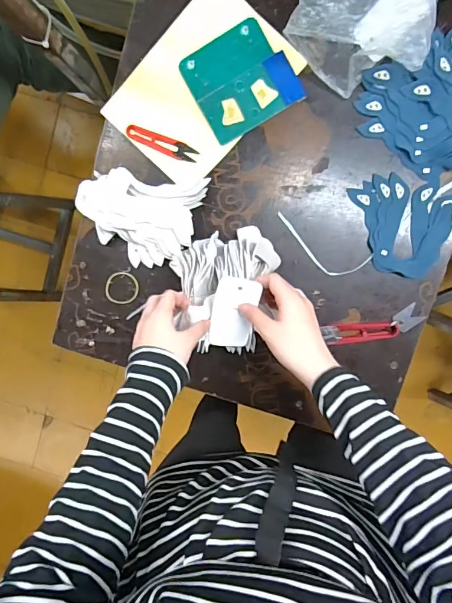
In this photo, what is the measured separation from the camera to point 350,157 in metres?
0.564

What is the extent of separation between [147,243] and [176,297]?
98mm

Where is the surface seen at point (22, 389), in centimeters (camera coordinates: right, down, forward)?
(-66.3, 28.5, 138.1)

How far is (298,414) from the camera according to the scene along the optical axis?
0.605 m

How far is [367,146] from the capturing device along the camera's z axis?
0.557 meters

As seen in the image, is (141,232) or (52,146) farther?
(52,146)

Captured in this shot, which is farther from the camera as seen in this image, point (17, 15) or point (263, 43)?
point (263, 43)

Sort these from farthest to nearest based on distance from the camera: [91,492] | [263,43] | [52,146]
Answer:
1. [52,146]
2. [263,43]
3. [91,492]

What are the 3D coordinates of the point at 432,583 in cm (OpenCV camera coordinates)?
(16.1, 22.0, 33.1)

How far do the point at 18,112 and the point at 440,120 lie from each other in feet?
3.826

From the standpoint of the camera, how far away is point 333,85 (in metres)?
0.542

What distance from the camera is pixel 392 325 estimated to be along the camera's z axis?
57.2 cm

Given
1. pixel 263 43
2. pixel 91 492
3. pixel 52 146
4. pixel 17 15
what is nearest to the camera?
pixel 91 492

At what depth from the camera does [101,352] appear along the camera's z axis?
617mm

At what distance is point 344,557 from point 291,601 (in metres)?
0.108

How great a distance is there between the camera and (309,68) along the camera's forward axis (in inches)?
21.30

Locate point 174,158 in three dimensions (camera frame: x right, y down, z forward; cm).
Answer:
(-7.0, -19.4, 57.5)

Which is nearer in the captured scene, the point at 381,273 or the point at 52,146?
the point at 381,273

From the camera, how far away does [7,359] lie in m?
1.374

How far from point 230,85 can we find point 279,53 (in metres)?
0.075

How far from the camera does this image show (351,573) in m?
0.356

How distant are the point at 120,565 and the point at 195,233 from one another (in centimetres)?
39.1

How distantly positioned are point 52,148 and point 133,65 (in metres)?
0.837
